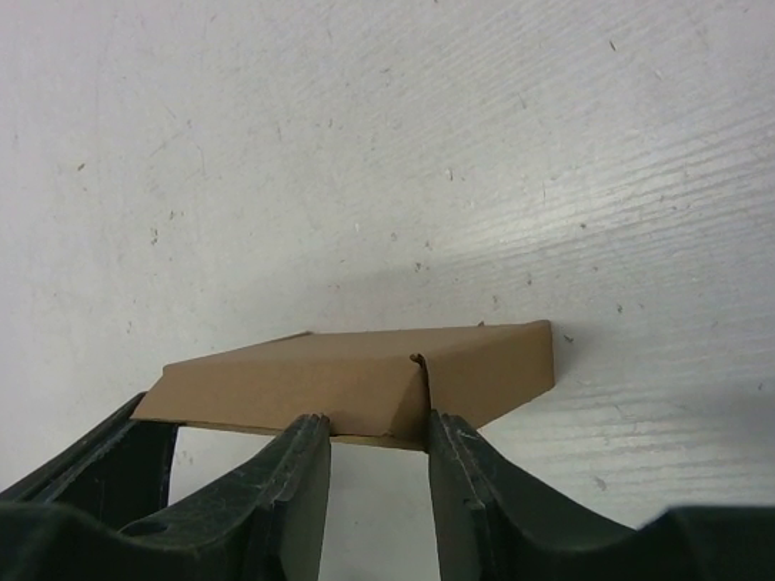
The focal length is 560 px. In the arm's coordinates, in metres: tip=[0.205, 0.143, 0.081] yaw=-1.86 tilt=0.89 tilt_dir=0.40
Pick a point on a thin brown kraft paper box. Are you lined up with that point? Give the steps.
Thin brown kraft paper box: pixel (377, 384)
Where the gripper would land if it went straight down: (371, 397)
Error right in the image ≈ 0.003 m
Error up in the image ≈ 0.005 m
Image right, in the arm's axes = (cos(yaw), sin(yaw)) = (cos(-1.86), sin(-1.86)) = (-0.285, -0.958)
Image up, in the arm's axes = (-sin(yaw), cos(yaw)) = (0.958, -0.285)
Move = error right · image right + error up · image up = 0.003 · (-0.285, -0.958) + 0.005 · (0.958, -0.285) = (0.004, -0.004) m
New position = tip + move = (0.205, 0.143) + (0.004, -0.004) = (0.209, 0.139) m
Length of the move = √(0.004² + (-0.004)²) = 0.006 m
Lined up (within 0.02 m)? 0.006 < 0.02, so yes
